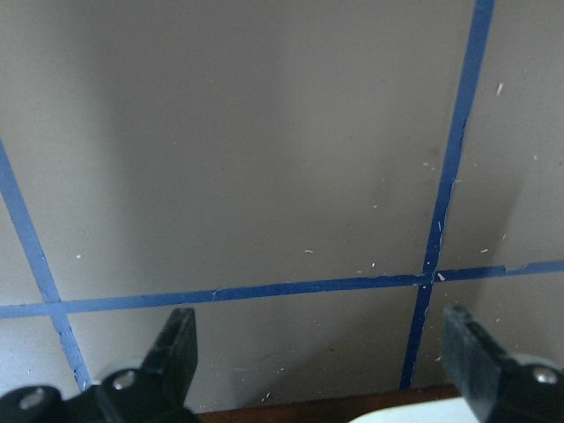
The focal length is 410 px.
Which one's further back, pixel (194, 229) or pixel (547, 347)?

Pixel (547, 347) is further.

